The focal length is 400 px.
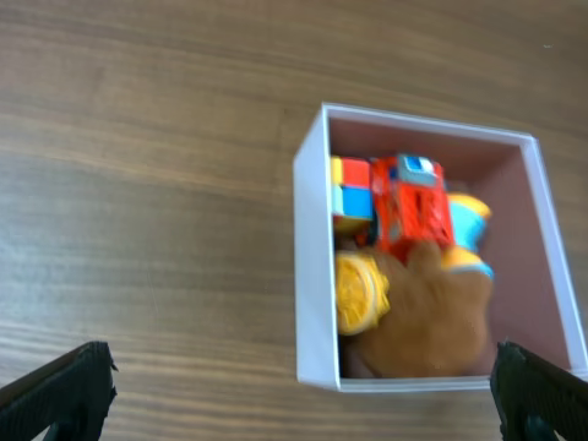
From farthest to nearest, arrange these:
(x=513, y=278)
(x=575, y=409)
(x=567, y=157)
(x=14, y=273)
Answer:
(x=567, y=157)
(x=513, y=278)
(x=14, y=273)
(x=575, y=409)

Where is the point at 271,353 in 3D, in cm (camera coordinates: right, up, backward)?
(-1.7, -10.3, -30.9)

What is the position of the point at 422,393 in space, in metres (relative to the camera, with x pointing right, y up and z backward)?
(0.107, -0.144, -0.326)

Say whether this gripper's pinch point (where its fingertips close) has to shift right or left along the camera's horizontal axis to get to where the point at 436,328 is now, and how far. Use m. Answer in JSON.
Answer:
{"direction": "right", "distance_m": 0.092}

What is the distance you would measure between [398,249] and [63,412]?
0.255m

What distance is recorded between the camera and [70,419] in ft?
0.269

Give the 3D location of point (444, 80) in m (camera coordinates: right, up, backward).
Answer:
(0.172, 0.161, -0.449)

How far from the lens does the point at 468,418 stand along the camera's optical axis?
32.8 cm

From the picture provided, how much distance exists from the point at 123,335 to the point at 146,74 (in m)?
0.227

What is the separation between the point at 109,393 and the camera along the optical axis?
3.84 inches

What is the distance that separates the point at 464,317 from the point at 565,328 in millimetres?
88

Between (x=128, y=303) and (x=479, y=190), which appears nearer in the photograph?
(x=128, y=303)

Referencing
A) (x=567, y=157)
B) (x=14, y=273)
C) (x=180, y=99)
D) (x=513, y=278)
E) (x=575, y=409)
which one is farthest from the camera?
(x=567, y=157)

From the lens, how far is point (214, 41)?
0.392 m

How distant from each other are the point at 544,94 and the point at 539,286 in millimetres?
297

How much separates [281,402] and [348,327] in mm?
90

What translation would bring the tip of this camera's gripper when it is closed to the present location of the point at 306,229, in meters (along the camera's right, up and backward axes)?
(0.008, 0.027, -0.212)

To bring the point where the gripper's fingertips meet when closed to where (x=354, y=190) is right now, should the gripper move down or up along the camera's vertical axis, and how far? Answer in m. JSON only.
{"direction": "up", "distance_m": 0.058}

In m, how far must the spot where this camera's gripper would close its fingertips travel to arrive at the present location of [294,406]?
0.231

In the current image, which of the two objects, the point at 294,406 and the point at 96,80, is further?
the point at 96,80

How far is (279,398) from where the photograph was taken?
300 millimetres

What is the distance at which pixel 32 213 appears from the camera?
301 millimetres

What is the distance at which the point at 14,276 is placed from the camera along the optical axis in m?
0.285

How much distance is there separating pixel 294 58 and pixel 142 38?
0.146m

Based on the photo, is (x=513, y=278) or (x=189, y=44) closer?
(x=513, y=278)

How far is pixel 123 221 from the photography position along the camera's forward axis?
315 mm

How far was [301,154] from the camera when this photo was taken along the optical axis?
13.36 inches
